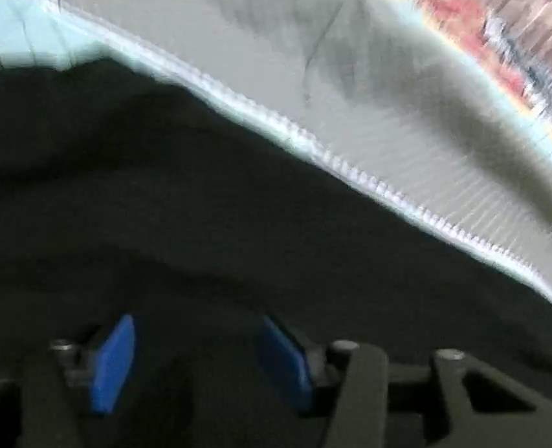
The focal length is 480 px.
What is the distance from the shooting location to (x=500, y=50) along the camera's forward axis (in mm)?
919

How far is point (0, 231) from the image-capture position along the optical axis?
0.556ft

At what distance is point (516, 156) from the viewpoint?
55.5 centimetres

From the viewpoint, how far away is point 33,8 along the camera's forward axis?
278 millimetres

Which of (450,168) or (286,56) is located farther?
(450,168)

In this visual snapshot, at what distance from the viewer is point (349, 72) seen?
46.9 centimetres

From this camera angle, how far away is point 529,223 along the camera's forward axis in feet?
1.926

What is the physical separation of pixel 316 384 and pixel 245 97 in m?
0.297

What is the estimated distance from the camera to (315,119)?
40.6cm

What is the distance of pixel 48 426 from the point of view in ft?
0.209

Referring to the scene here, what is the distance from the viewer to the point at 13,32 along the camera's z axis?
0.252 meters

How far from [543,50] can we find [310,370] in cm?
152.9

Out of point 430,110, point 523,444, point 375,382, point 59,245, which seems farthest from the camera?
point 430,110

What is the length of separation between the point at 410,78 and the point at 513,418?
1.539 feet

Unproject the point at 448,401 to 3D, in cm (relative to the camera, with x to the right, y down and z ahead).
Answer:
(3.2, 3.1, 7.8)

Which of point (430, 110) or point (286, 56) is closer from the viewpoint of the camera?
point (286, 56)

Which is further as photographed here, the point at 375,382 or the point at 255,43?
the point at 255,43

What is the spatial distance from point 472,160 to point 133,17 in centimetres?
41.1

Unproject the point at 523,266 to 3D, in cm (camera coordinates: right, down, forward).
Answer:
(27.8, 4.8, 48.7)

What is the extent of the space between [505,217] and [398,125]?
0.593 feet

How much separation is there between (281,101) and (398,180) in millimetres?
132

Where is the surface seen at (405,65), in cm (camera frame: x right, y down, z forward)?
(14.2, -16.6, 48.1)

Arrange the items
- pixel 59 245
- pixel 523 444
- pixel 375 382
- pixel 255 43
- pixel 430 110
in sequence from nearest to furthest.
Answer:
1. pixel 523 444
2. pixel 375 382
3. pixel 59 245
4. pixel 255 43
5. pixel 430 110
